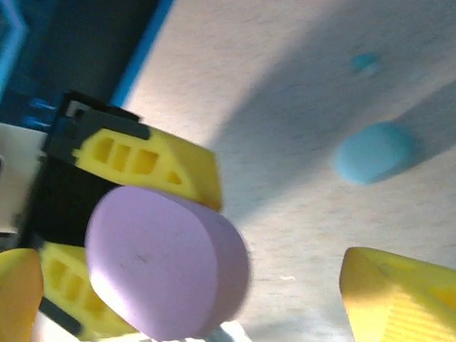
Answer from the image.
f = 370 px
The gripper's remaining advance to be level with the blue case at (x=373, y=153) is 18cm.
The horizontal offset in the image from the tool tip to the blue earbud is 16cm to the right.
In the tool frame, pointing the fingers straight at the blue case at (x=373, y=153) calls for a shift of 14cm to the right and 7cm down.
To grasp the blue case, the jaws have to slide right.
